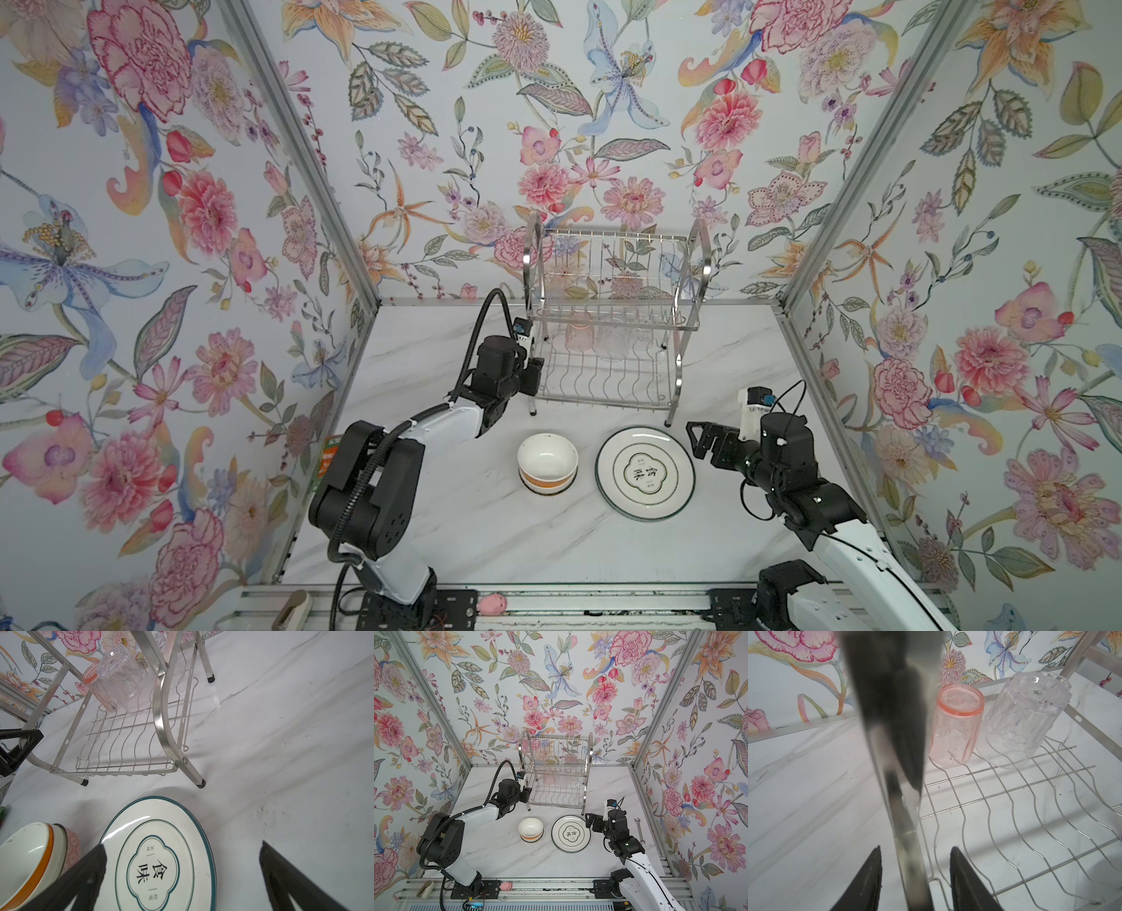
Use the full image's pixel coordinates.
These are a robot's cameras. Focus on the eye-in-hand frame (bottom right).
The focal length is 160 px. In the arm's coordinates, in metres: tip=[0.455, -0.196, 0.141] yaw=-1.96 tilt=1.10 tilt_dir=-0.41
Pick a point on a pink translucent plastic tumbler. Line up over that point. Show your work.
Pink translucent plastic tumbler: at (954, 730)
Where the gripper would land: (910, 875)
Gap right in the image ≈ 0.047 m
Gap up in the image ≈ 0.123 m
Image right, in the arm's axes = (cos(yaw), sin(yaw)) = (cos(-1.96), sin(-1.96)) = (-0.379, -0.925)
Image up, in the arm's axes = (-sin(yaw), cos(yaw)) = (0.925, -0.379)
Move = gap right × image right + gap up × image up = 0.047 × (-0.379, -0.925) + 0.123 × (0.925, -0.379) = (0.096, -0.090) m
New position = tip + move = (0.455, -0.196) + (0.096, -0.090) = (0.551, -0.286) m
Distance to move = √(0.096² + (-0.090)²) = 0.132 m
Already lined up (within 0.02 m)? 0.132 ≥ 0.02, so no
